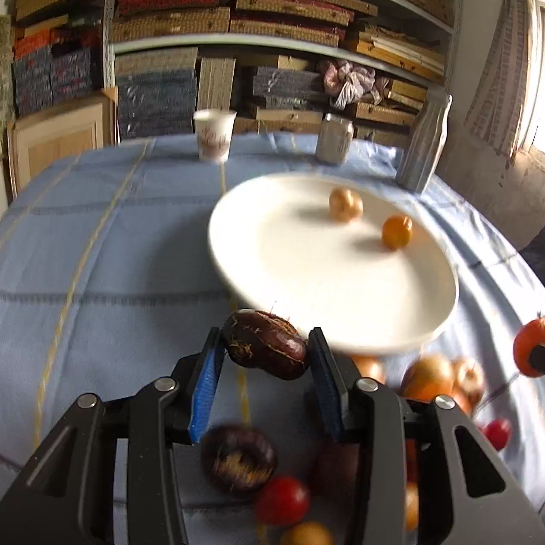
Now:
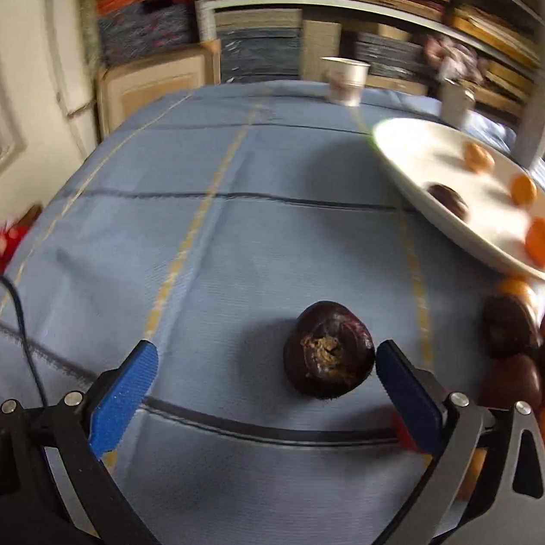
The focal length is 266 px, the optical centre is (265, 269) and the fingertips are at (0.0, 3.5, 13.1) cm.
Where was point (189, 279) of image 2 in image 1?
[56, 384]
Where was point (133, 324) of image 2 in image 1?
[26, 421]
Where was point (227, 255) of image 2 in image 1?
[80, 361]
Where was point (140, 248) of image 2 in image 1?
[22, 353]
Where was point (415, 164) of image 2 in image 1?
[264, 232]
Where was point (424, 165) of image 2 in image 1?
[279, 229]
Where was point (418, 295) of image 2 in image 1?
[241, 389]
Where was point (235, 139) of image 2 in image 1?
[98, 227]
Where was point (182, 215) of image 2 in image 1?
[49, 319]
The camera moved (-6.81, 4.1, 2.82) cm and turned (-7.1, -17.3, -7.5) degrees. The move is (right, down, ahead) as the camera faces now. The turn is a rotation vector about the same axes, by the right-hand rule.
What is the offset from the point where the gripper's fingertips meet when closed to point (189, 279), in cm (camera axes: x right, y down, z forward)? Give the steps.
Match in image 1: (56, 384)
Lens distortion: too large to triangulate
Depth by eye ≈ 15.9 cm
Right of the camera = (x - centre x) × depth / focal length = (189 - 265) × 15.9 / 266 = -4.5 cm
Down from the camera = (y - centre y) × depth / focal length = (279 - 269) × 15.9 / 266 = 0.6 cm
Offset = (right, down, depth) - fingertips = (-4.5, 0.6, 15.9) - (0.0, 3.5, 13.1) = (-4.5, -2.9, 2.8) cm
Between the fingers? no
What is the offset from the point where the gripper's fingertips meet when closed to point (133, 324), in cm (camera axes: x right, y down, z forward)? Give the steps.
Match in image 1: (26, 421)
Lens distortion: too large to triangulate
Depth by eye ≈ 14.0 cm
Right of the camera ≈ -7.7 cm
Down from the camera ≈ 3.2 cm
Offset = (right, down, depth) - fingertips = (-7.7, 3.2, 14.0) - (0.0, 3.5, 13.1) = (-7.7, -0.3, 0.9) cm
Between the fingers? no
